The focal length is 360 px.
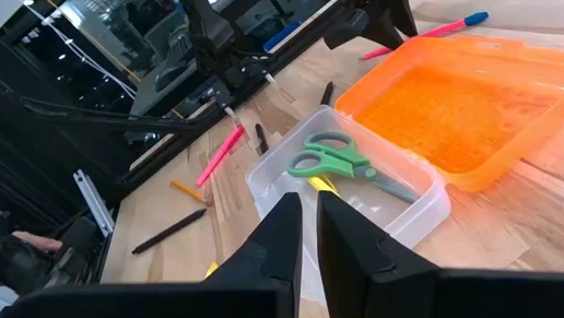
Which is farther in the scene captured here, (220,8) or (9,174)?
(9,174)

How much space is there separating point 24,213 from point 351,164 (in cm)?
306.0

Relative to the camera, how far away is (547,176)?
247 mm

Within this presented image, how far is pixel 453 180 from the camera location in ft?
0.85

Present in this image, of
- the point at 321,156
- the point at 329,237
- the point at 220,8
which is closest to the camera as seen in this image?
the point at 329,237

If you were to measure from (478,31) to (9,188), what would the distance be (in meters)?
3.10

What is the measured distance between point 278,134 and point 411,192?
0.28m

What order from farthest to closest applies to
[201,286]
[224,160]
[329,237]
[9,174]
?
[9,174] > [224,160] > [329,237] > [201,286]

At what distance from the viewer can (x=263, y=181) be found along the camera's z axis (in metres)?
0.43

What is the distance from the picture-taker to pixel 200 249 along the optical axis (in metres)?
0.44

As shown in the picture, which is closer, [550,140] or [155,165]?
[550,140]

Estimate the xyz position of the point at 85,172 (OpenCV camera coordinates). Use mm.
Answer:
(-408, 27, 725)

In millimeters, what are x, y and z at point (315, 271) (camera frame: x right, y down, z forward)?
(28, 94, 302)

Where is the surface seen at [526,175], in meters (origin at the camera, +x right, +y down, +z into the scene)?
(0.175, 0.012, 0.256)

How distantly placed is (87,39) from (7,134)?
1.26 meters

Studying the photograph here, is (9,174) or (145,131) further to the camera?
(9,174)

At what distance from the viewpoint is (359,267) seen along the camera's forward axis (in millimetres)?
63

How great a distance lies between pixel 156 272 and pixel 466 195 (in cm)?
37.8

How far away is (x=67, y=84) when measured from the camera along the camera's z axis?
334.7 centimetres

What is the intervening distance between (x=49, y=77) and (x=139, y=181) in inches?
128.98

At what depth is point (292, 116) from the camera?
55.2 cm

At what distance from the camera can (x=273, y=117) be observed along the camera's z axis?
23.30 inches

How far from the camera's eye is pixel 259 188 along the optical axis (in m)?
0.42
